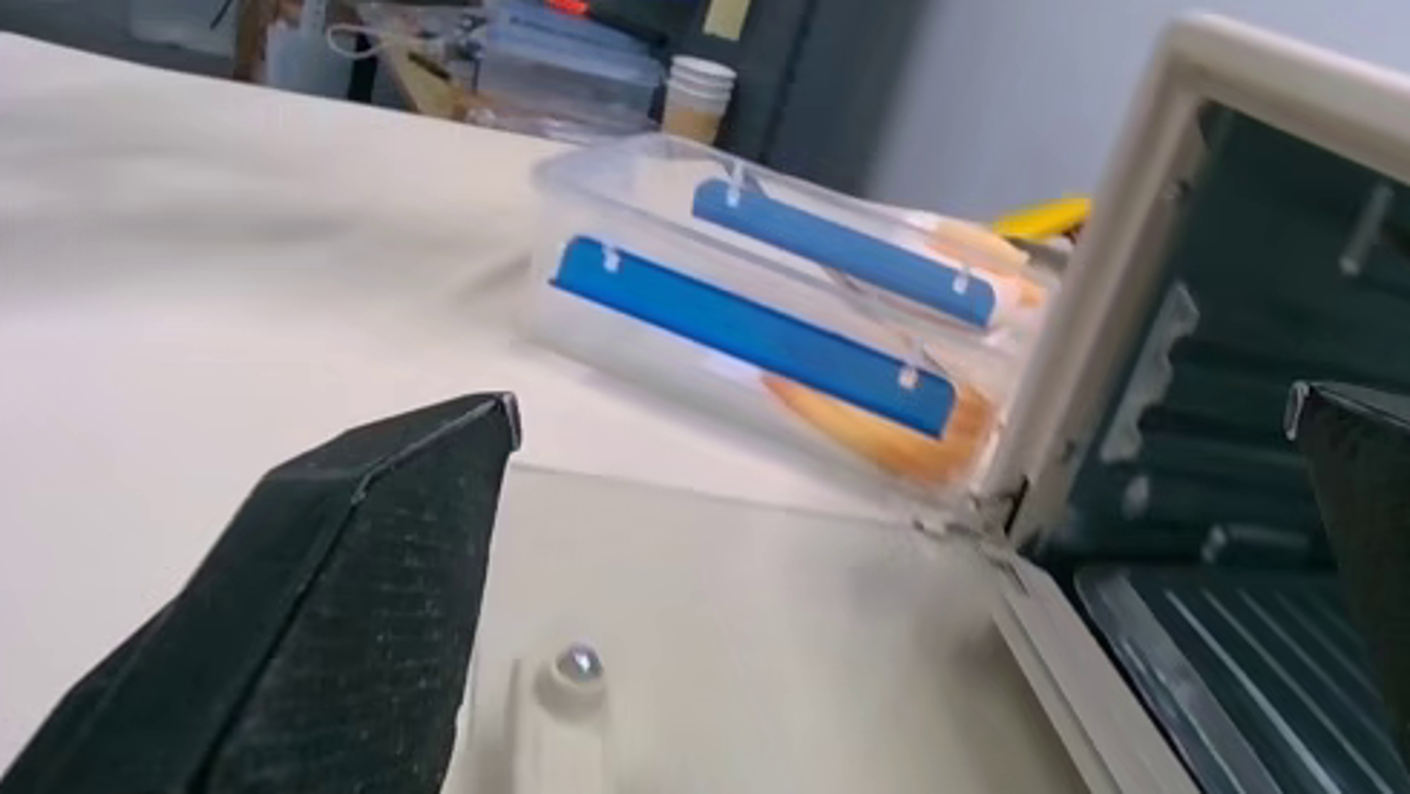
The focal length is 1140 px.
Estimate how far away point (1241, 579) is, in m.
0.348
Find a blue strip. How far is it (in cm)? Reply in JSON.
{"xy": [657, 294], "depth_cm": 40.7}
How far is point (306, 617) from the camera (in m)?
0.064
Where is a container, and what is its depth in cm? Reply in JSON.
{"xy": [792, 309], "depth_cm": 40.5}
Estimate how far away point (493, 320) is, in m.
0.459
